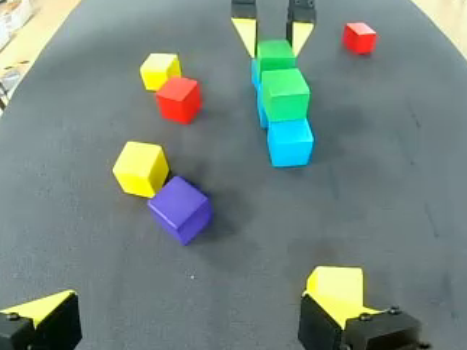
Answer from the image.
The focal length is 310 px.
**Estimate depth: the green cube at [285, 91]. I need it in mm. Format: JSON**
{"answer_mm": 204}

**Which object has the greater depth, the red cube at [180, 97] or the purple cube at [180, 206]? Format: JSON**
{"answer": "red cube"}

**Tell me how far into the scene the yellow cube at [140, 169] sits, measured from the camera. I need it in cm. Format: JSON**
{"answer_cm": 21.7}

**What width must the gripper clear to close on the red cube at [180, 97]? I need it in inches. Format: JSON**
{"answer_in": 1.6}

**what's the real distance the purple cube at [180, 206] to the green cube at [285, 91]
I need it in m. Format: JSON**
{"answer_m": 0.109}

